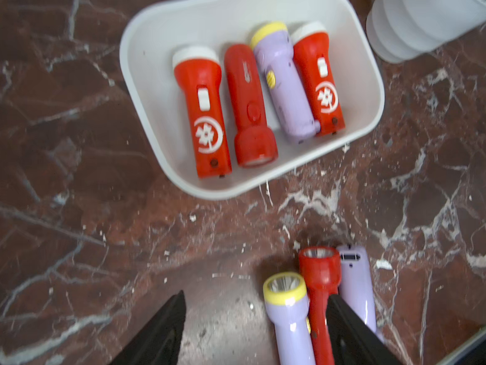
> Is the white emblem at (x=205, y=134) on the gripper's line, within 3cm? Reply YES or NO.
NO
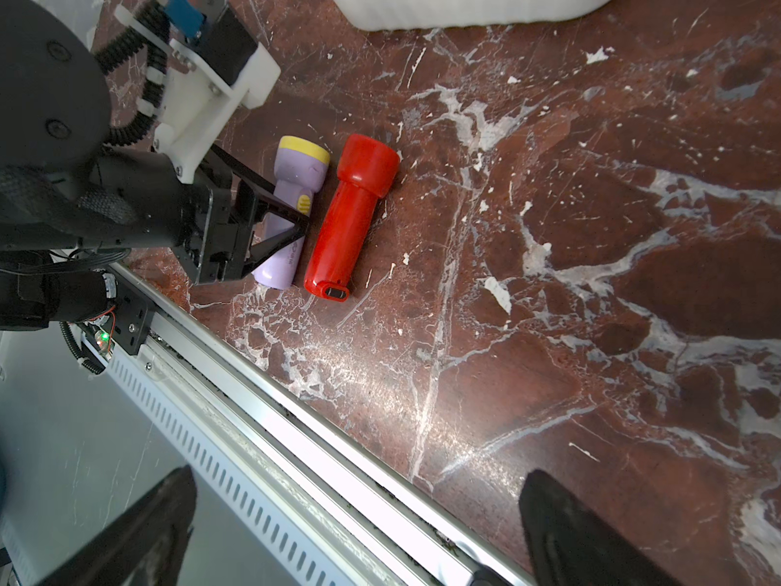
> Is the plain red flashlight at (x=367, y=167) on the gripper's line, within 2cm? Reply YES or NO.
NO
